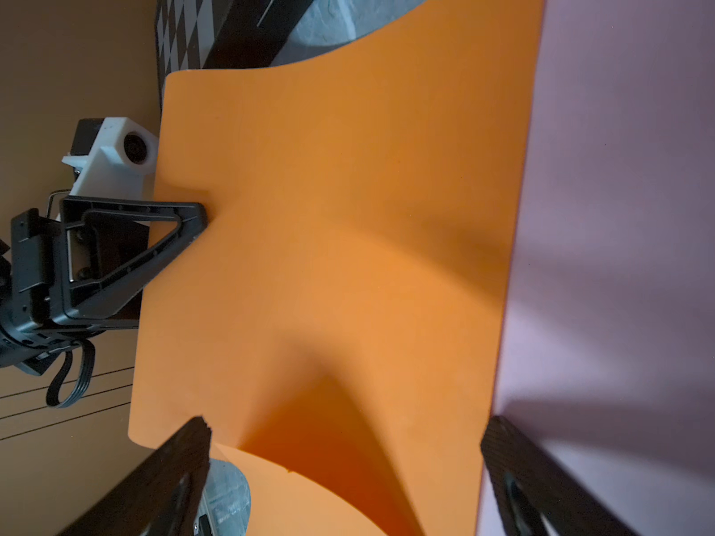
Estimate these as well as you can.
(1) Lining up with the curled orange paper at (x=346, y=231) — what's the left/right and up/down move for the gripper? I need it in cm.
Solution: About 0.2cm left and 3.7cm up.
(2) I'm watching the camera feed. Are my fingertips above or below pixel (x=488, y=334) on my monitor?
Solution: The fingertips appear below pixel (x=488, y=334) in the picture.
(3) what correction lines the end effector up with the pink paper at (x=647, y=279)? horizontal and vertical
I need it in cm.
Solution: Slide 6.8cm right and 5.4cm up.
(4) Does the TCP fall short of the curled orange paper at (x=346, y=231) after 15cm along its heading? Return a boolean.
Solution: false
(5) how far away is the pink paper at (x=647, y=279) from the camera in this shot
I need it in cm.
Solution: 6.9cm, roughly.
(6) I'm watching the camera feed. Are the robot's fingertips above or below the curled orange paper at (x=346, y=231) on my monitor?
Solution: The robot's fingertips appear below the curled orange paper at (x=346, y=231) in the 2D image.
